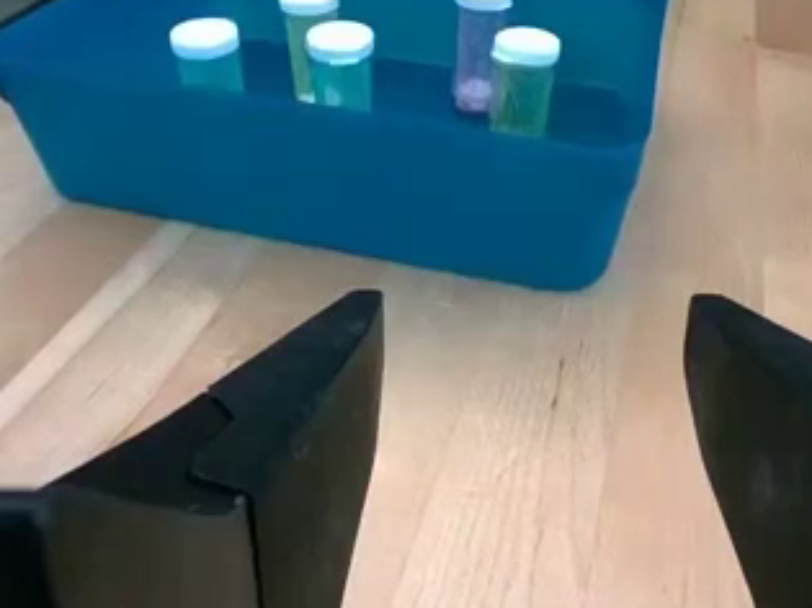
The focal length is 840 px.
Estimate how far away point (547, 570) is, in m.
0.223
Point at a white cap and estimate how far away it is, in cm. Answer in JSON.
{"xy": [204, 39], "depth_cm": 33.8}
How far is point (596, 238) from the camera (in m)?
0.296
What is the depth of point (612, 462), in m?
0.253
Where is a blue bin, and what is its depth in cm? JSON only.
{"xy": [398, 184], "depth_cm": 30.0}
